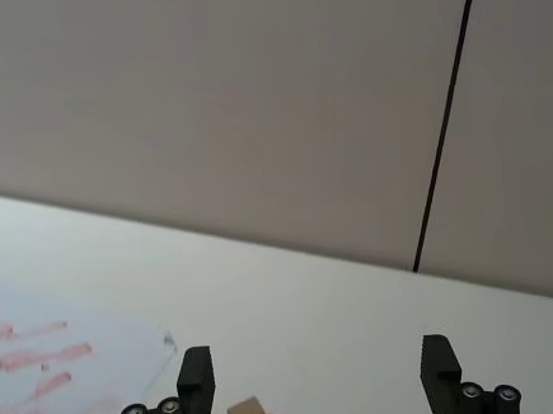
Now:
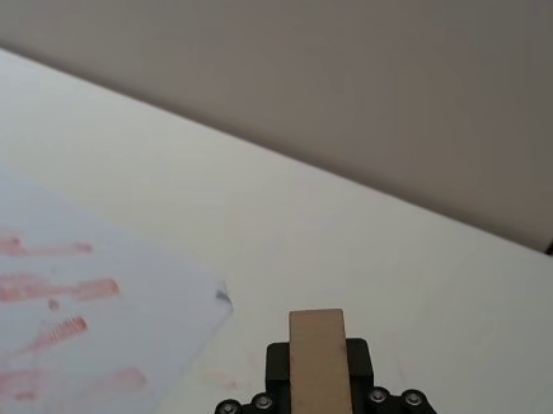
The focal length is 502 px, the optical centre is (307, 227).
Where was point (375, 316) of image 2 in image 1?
[282, 336]
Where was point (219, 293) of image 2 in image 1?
[166, 339]
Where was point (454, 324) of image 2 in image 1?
[342, 331]
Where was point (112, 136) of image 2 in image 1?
[72, 243]
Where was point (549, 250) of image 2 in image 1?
[415, 268]
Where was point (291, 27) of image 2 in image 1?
[195, 142]
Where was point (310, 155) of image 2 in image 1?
[228, 231]
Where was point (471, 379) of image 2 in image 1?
[355, 366]
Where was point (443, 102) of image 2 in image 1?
[311, 176]
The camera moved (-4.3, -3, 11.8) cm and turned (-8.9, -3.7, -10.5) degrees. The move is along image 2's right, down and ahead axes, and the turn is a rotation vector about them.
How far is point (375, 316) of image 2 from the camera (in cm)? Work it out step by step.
Match in image 1: (282, 336)
Lens distortion: small
With the camera's turn undone = (282, 336) rotated by (8.9, 3.7, 10.5) degrees = (303, 253)
Parallax in x = 303 − 375 = -72 px
Pixels from centre = 303 − 307 = -4 px
Depth = (focal length × move right − pixels from centre × move ahead) ÷ parallax = (502 × (-4.3) − (-4) × 11.8) ÷ (-72) = (-2158.6 − (-47.2)) ÷ (-72) = -2111.4 ÷ (-72) = 29.3 cm
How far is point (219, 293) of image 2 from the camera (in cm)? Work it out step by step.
Match in image 1: (166, 339)
Lens distortion: small
With the camera's turn undone = (166, 339) rotated by (8.9, 3.7, 10.5) degrees = (192, 235)
Parallax in y = 235 − 293 = -58 px
Pixels from centre = 235 − 227 = 8 px
Depth = (focal length × move down − pixels from centre × move ahead) ÷ parallax = (502 × (-3) − 8 × 11.8) ÷ (-58) = (-1506 − 94.4) ÷ (-58) = -1600.4 ÷ (-58) = 27.6 cm
